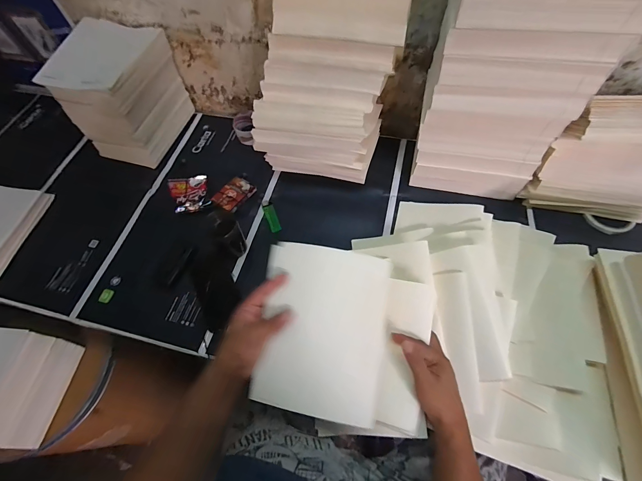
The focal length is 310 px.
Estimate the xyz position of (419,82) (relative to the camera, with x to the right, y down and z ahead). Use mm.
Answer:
(211, -339, 654)

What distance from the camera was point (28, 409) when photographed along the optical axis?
2.224ft

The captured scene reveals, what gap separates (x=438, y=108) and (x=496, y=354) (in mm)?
407

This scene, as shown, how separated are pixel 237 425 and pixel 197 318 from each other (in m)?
0.20

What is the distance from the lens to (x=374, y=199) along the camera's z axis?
27.03 inches

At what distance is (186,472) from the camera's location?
362mm

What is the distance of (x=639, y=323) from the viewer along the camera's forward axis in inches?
15.94

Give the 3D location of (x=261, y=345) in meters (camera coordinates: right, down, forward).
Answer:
(-0.081, 0.144, 0.419)

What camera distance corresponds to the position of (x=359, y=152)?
0.59m

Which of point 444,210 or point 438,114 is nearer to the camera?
point 438,114

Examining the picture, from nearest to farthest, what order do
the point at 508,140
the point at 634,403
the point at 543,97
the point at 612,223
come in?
the point at 634,403 → the point at 543,97 → the point at 508,140 → the point at 612,223

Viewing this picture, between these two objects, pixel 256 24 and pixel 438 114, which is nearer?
pixel 438 114

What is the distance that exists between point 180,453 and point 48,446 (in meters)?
0.65

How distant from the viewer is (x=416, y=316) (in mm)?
484

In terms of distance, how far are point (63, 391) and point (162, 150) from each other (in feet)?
2.09

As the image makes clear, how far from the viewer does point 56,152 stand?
106.2 cm

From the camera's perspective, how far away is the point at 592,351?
17.85 inches

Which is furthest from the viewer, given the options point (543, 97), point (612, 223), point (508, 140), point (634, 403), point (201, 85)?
point (201, 85)

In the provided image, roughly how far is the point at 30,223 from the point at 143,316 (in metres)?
0.39

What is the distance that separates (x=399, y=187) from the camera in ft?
2.28

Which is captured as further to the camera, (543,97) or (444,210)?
(444,210)

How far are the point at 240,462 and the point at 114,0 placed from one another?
3.134 ft

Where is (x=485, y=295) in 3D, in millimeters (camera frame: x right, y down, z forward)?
(273, 90, 506)
